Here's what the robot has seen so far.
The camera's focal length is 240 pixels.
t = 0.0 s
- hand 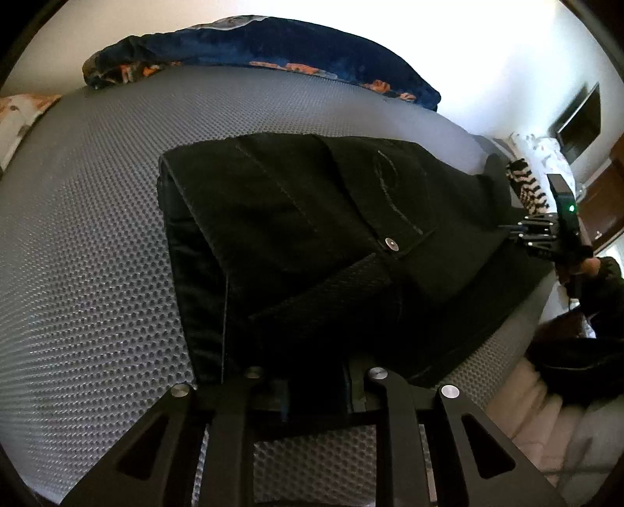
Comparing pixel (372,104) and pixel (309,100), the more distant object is pixel (372,104).
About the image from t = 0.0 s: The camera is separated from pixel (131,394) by 0.102 m.
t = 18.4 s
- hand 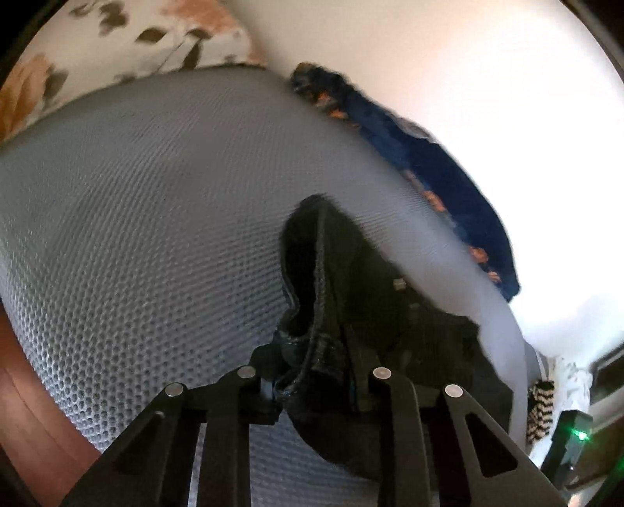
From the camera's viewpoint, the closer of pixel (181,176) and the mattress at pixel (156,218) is the mattress at pixel (156,218).
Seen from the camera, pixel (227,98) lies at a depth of 0.299 m.
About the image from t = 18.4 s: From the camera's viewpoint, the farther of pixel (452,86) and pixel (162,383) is pixel (452,86).
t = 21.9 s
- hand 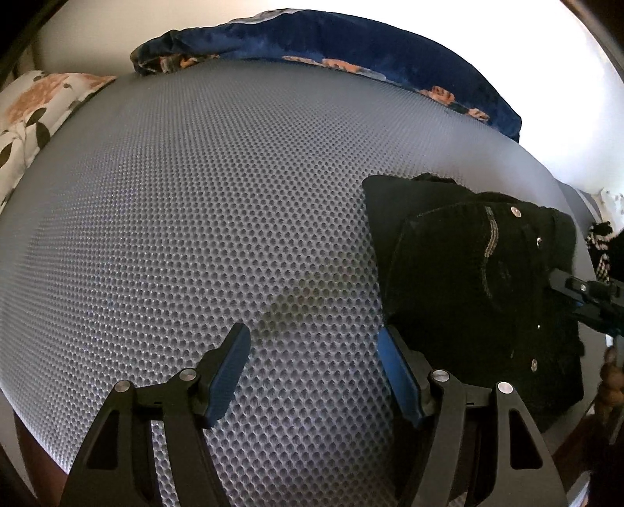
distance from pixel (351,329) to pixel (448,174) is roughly 0.216 m
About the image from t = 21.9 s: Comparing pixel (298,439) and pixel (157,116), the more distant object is pixel (157,116).
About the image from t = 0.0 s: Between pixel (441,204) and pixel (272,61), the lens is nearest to pixel (441,204).
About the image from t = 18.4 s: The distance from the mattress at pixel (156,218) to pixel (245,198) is 0.088 m.
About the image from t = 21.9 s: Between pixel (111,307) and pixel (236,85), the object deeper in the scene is pixel (236,85).
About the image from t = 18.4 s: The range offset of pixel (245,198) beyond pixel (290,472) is 0.096 m.
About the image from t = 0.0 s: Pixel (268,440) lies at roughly 0.117 m from the camera.
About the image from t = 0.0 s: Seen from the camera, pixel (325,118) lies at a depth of 0.299 m.
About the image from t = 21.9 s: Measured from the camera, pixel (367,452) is 0.112 m away.
